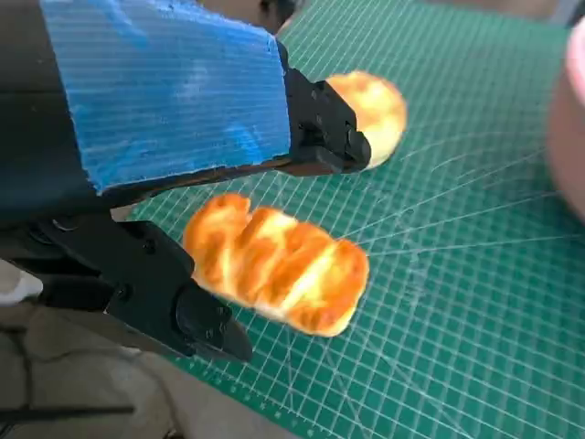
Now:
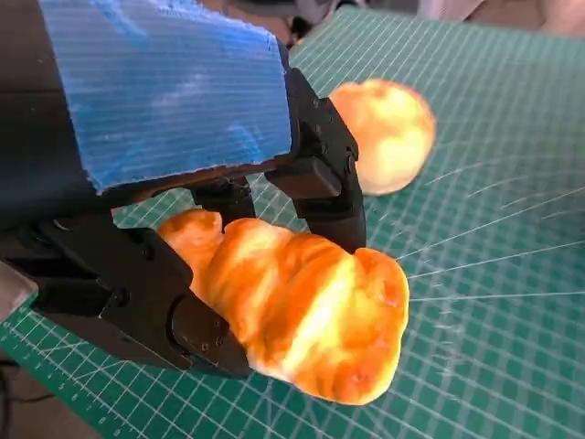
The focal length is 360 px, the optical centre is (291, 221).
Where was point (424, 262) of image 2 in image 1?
[398, 224]
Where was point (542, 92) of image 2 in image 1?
[496, 75]
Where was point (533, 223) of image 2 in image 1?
[481, 190]
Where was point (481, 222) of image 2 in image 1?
[441, 190]
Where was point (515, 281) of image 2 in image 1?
[465, 235]
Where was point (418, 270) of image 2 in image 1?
[393, 230]
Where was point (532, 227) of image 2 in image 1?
[480, 192]
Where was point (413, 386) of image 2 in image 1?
[390, 313]
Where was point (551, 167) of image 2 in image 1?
[498, 143]
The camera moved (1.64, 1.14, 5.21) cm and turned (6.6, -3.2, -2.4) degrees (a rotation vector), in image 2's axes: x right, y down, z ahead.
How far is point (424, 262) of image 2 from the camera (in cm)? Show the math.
Same point in image 1: (398, 224)
Lens distortion: small
With the camera's turn undone = (398, 224) rotated by (-6.6, 3.2, 2.4) degrees = (420, 271)
Shift in y = 271 - 262 = 9 px, too small to triangulate
Estimated depth: about 19.3 cm
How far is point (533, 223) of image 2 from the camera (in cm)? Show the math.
Same point in image 1: (481, 190)
Lens distortion: small
With the camera's turn undone = (481, 190) rotated by (-6.6, 3.2, 2.4) degrees = (507, 240)
Shift in x = 507 - 533 = -26 px
Pixels from centre = 507 - 291 = 216 px
Depth = (focal length * move right - pixels from centre * move ahead) / shift = (360 * 1.64 - 216 * 5.21) / (-26) = (590.4 - 1125.36) / (-26) = -534.96 / (-26) = 20.6 cm
